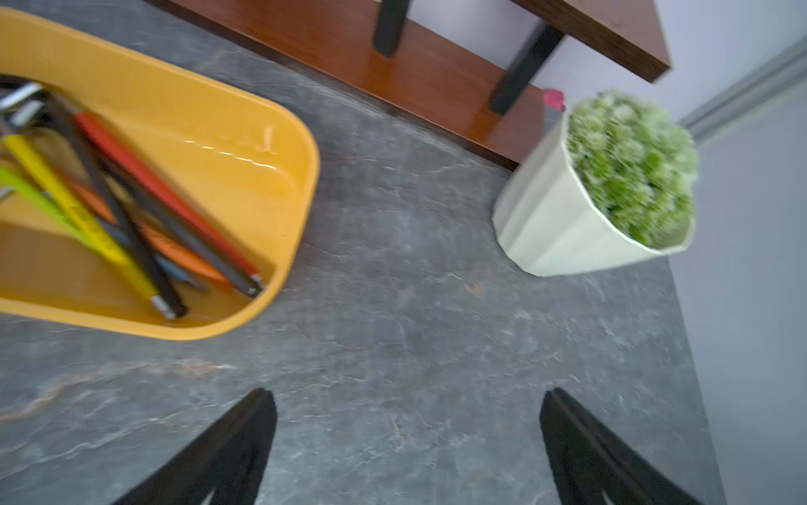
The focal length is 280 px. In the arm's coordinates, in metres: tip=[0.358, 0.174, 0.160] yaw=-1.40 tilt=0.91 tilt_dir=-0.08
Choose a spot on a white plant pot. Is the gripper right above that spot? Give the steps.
White plant pot: at (556, 234)
Spot straight below the gripper: (349, 391)
Gap right in the picture ≈ 0.152 m
Gap up in the picture ≈ 0.113 m
Picture right, in the arm's axes = (cos(yaw), sin(yaw)) = (cos(-1.40), sin(-1.40)) = (0.170, -0.985)
Picture up, in the arm's axes = (-sin(yaw), cos(yaw)) = (0.985, 0.170)
Move = gap right * picture right + gap up * picture up = 0.152 * (0.170, -0.985) + 0.113 * (0.985, 0.170) = (0.137, -0.131) m
Goal = tip + move = (0.358, 0.174) + (0.137, -0.131) = (0.495, 0.043) m
Length of the move = sqrt(0.137^2 + (-0.131)^2) = 0.190 m
Lined up (within 0.02 m)? 0.190 >= 0.02, so no
